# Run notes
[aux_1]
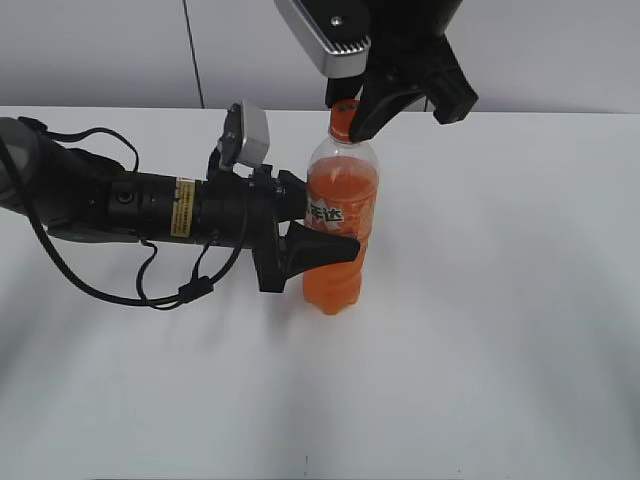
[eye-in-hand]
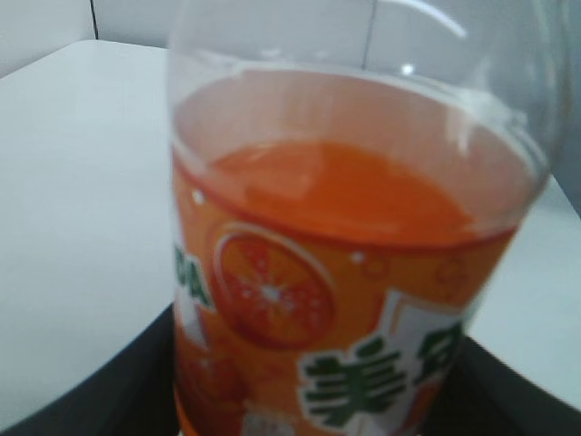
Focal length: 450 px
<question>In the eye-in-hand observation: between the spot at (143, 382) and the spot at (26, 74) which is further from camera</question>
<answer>spot at (26, 74)</answer>
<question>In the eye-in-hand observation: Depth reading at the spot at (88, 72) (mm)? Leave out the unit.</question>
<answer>540</answer>
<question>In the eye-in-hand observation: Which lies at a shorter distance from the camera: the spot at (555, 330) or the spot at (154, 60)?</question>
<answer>spot at (555, 330)</answer>
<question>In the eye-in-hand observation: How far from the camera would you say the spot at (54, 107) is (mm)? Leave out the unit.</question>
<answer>450</answer>
